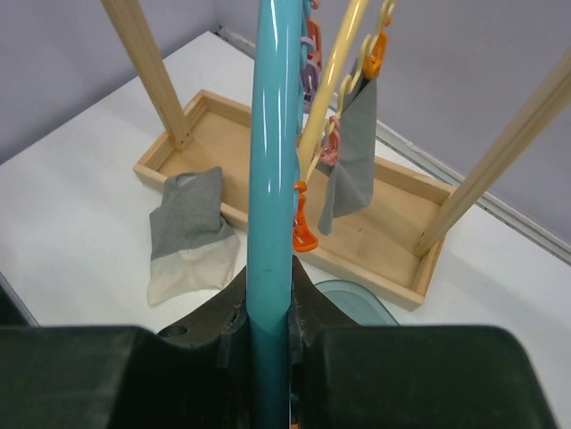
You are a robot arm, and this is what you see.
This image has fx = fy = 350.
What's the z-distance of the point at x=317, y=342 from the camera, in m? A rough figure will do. about 0.03 m
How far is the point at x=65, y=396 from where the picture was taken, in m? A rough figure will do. about 0.03 m
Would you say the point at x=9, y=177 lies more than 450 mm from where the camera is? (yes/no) yes
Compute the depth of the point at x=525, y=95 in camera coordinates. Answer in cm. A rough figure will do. about 53 cm
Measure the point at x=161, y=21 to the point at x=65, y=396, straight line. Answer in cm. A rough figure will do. about 98 cm
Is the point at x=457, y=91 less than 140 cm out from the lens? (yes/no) yes
